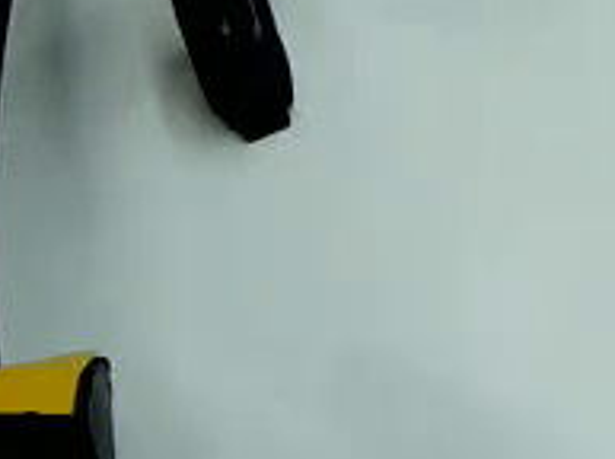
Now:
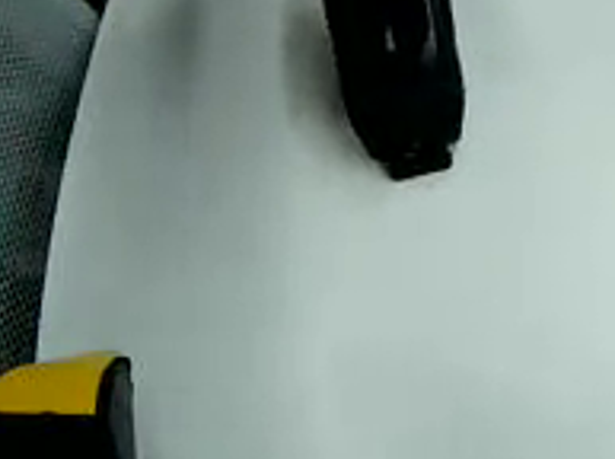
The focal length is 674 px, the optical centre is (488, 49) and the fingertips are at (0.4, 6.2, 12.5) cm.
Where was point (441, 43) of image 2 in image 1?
[265, 28]
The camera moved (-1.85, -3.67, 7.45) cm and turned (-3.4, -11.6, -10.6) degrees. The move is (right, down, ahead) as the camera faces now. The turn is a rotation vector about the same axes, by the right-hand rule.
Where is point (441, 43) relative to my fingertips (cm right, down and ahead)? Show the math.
In image 1: (265, 28)
Lens distortion: small
With the camera's turn undone = (265, 28) rotated by (3.4, 11.6, 10.6) degrees = (418, -37)
Parallax in y = -37 - 43 = -80 px
Pixels from centre = -37 - 49 = -86 px
Depth = (focal length * move down - pixels from centre * move ahead) / parallax = (674 * (-3.67) - (-86) * 7.45) / (-80) = (-2473.58 - (-640.7)) / (-80) = -1832.88 / (-80) = 22.9 cm
Right of the camera = (x - centre x) * depth / focal length = (441 - 488) * 22.9 / 674 = -1.6 cm
Down from the camera = (y - centre y) * depth / focal length = (43 - 49) * 22.9 / 674 = -0.2 cm
From the fingertips = (right, down, depth) - fingertips = (-1.6, -0.2, 22.9) - (0.4, 6.2, 12.5) = (-2.0, -6.4, 10.4) cm
Between the fingers? no
